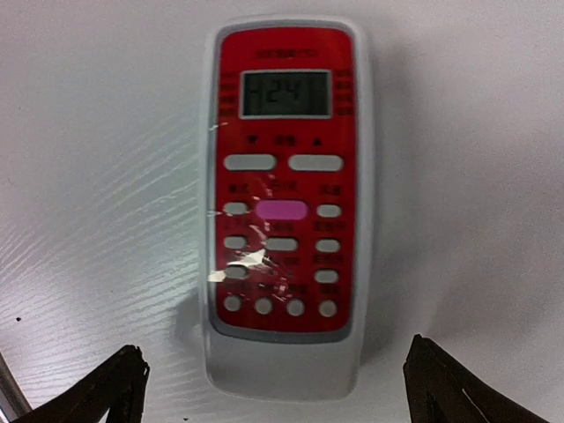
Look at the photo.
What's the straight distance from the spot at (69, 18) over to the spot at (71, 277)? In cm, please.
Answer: 13.3 centimetres
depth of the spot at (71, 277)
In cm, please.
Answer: 11.6 centimetres
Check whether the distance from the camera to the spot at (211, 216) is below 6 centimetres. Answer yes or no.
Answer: no
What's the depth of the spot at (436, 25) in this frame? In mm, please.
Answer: 94 millimetres
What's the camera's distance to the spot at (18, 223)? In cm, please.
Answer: 11.9 centimetres
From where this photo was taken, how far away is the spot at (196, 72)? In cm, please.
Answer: 10.5 centimetres
